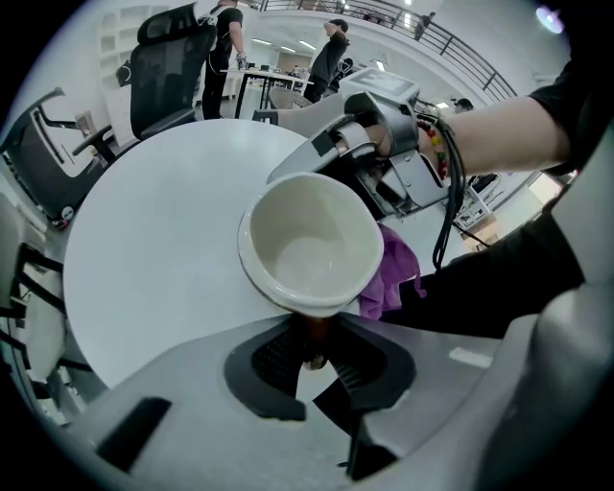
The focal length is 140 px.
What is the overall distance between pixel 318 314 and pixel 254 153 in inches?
10.68

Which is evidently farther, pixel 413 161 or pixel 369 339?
pixel 413 161

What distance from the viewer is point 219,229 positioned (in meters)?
0.150

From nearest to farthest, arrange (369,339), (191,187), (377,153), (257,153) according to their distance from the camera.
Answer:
(369,339)
(377,153)
(191,187)
(257,153)

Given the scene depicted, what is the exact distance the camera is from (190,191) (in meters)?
0.154

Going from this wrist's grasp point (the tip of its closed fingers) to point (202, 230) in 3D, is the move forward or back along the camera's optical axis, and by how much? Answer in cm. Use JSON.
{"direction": "forward", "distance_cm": 3.2}

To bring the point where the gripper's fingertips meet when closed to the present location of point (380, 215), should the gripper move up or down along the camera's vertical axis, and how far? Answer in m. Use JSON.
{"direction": "up", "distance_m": 0.085}

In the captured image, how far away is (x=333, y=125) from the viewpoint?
0.113 meters

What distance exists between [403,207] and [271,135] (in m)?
0.306

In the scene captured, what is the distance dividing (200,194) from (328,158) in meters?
0.167

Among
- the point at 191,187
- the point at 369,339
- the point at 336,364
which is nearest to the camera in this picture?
the point at 369,339

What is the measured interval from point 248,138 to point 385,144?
267mm

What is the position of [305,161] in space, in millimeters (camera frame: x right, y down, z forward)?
(-6, -75, 123)

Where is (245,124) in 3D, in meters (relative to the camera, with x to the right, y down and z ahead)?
(-0.157, -0.279, 0.266)

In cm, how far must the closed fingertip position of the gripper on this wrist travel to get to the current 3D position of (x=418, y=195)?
12.9

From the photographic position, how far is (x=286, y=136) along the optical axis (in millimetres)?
286

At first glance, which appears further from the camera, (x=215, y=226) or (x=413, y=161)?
(x=215, y=226)

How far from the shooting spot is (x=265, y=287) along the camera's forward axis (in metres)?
0.077

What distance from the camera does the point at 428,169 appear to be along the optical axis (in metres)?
0.109

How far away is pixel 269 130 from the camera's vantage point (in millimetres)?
279

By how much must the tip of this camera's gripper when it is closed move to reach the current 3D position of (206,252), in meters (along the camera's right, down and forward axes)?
(-0.120, -0.043, 0.025)

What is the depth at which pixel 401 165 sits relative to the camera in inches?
4.27

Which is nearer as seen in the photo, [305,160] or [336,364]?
[336,364]

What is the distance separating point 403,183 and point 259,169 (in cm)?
20.6

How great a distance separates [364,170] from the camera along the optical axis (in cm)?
14.2

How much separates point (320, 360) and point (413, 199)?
151mm

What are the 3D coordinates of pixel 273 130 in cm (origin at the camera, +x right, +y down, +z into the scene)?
(-8.9, -26.3, 28.5)
